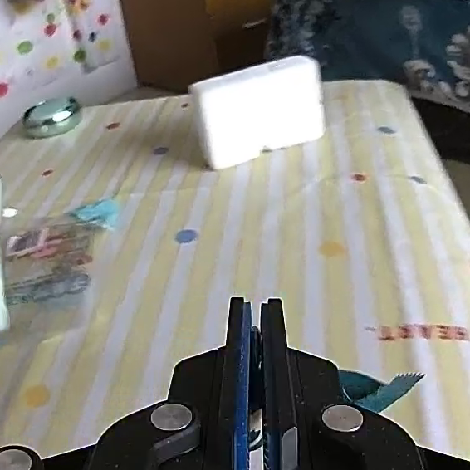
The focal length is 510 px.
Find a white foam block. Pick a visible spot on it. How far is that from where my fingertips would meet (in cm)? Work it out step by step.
Where the fingertips would meet: at (258, 332), depth ≈ 12.9 cm
White foam block: at (263, 108), depth ≈ 39.3 cm
Forward = object depth - fingertip depth = 39.3 - 12.9 = 26.4 cm
Right of the fingertips ≈ 0.6 cm
Down from the fingertips ≈ -10.0 cm
Total distance = √(forward² + right² + down²) = √(26.4² + 0.6² + (-10.0)²) = 28.2 cm
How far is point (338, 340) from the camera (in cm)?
24.5
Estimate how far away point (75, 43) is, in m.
1.567
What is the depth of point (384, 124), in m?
0.444
